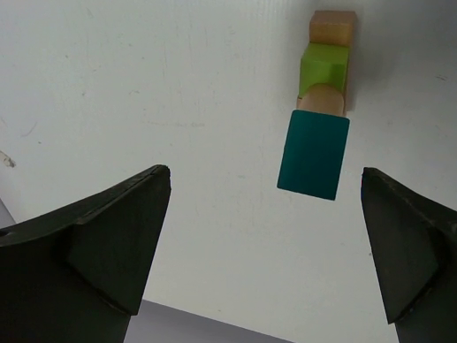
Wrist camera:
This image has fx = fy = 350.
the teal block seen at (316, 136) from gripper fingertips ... 2.8 centimetres
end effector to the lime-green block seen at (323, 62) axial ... 7.1 centimetres
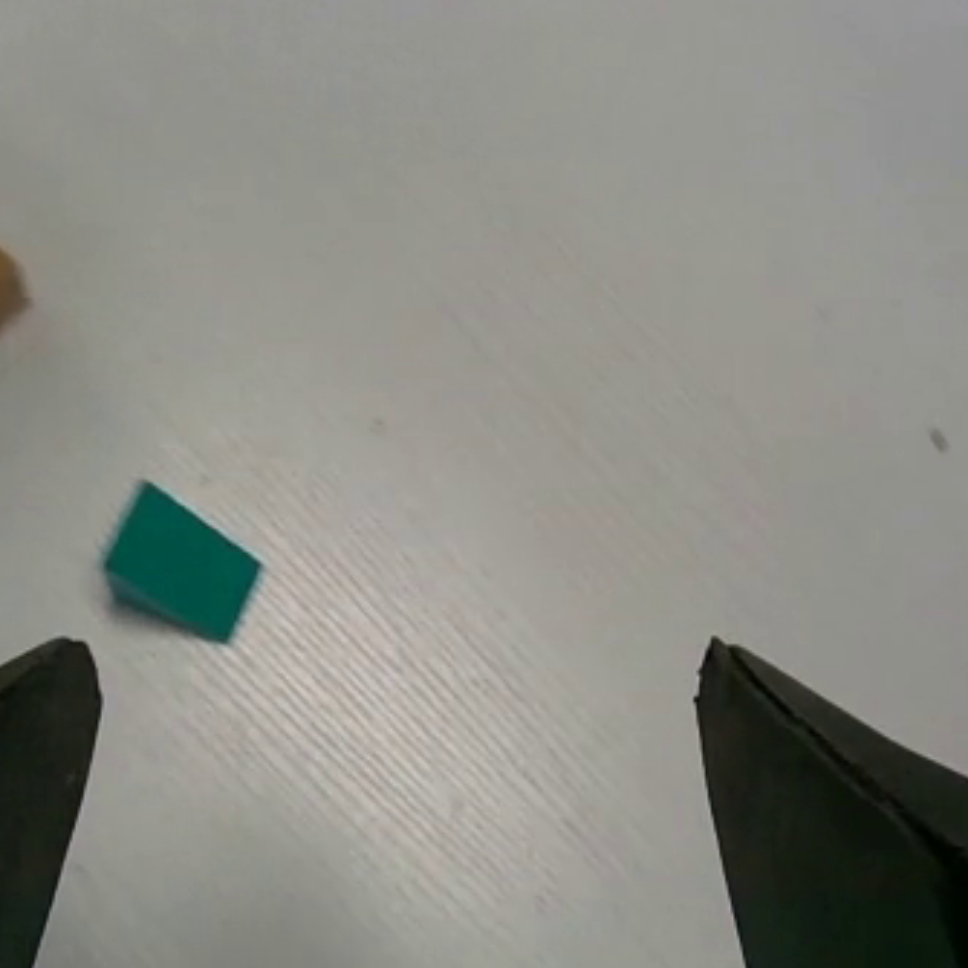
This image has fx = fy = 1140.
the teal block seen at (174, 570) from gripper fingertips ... 16.0 centimetres
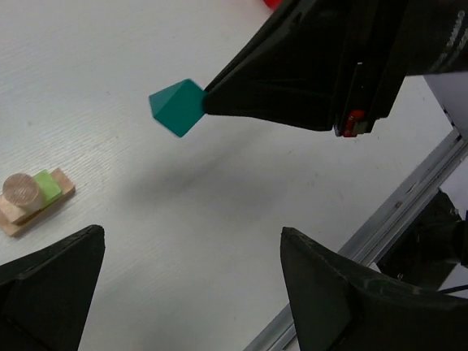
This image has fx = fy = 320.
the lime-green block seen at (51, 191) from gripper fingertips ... 18.9 centimetres
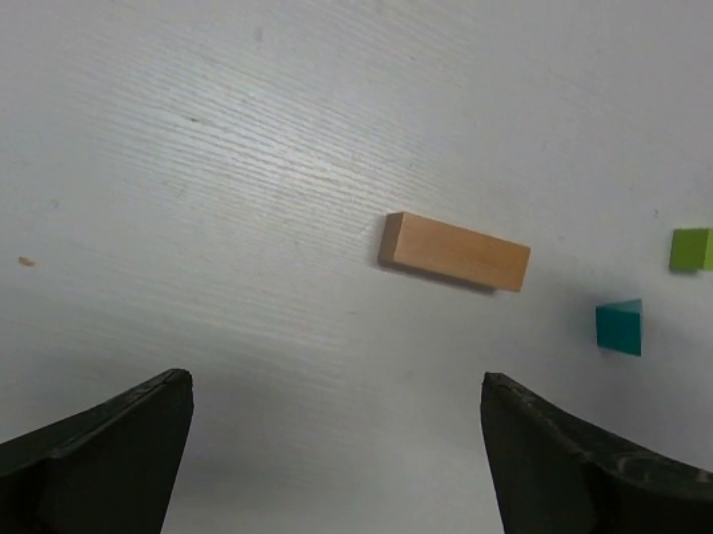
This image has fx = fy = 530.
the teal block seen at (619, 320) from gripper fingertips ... 23.0 centimetres
